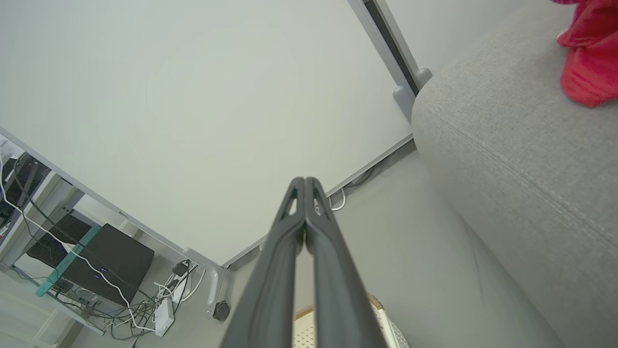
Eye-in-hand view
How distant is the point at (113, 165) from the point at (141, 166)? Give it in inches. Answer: 3.3 inches
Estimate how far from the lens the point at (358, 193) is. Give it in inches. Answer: 34.5 inches
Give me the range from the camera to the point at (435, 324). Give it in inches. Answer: 18.0 inches
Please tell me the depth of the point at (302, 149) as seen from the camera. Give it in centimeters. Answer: 76.0 centimeters
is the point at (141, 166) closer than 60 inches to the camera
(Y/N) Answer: Y
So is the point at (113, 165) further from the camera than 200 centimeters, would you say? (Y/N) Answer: N
